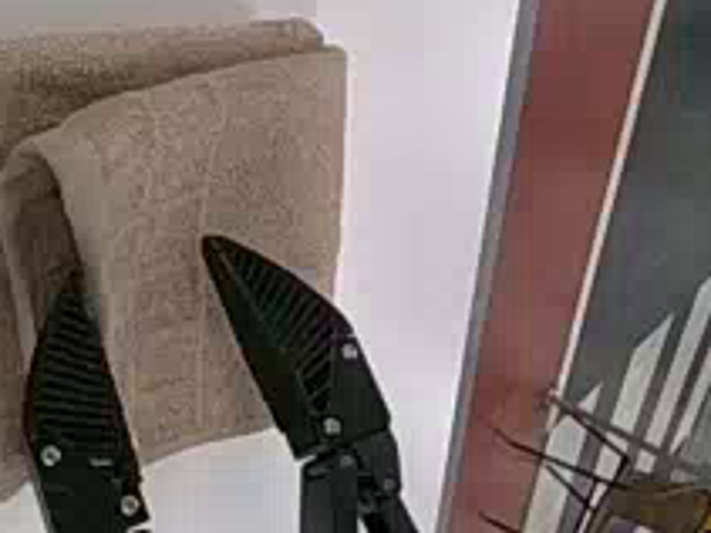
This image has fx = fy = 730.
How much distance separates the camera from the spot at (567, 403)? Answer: ~354.1 cm
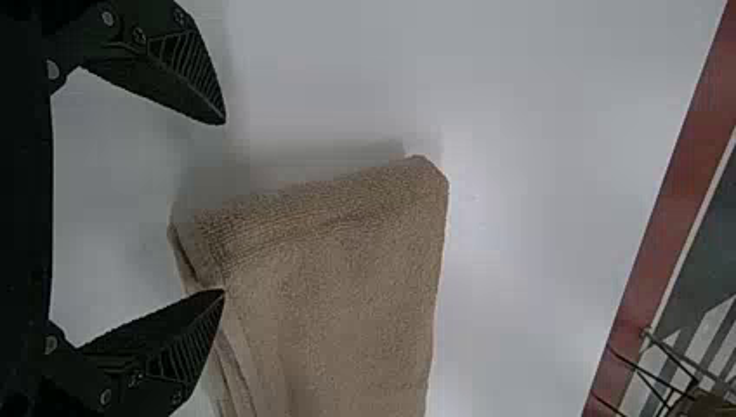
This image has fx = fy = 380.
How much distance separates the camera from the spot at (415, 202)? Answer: ~23.5 cm
